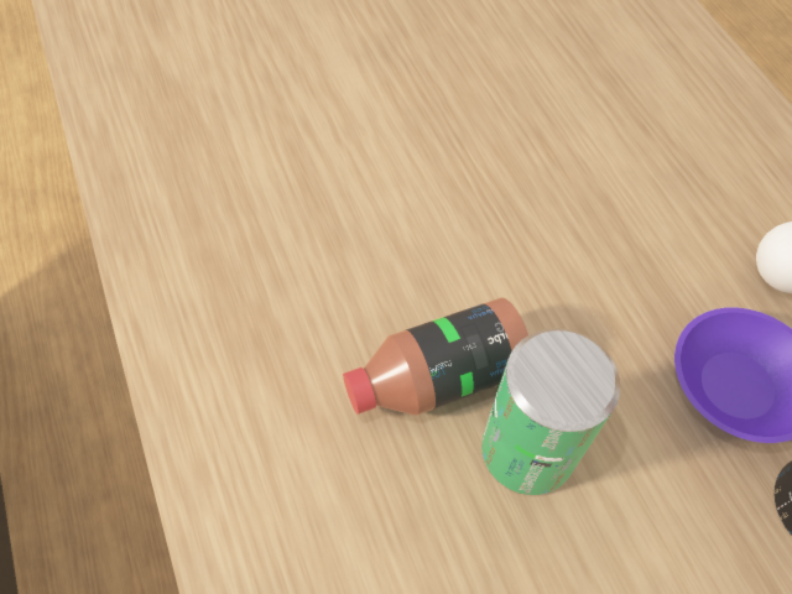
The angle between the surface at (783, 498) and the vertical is 0°.
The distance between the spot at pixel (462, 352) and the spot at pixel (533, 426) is 98 millimetres.
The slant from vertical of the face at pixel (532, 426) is 1°.
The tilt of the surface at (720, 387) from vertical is 90°.
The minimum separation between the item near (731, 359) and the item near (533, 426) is 80 millimetres.
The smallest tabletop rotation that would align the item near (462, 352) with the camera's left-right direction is 22°.
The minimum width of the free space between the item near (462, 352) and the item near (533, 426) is 11 millimetres.
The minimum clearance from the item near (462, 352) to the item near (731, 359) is 103 millimetres.
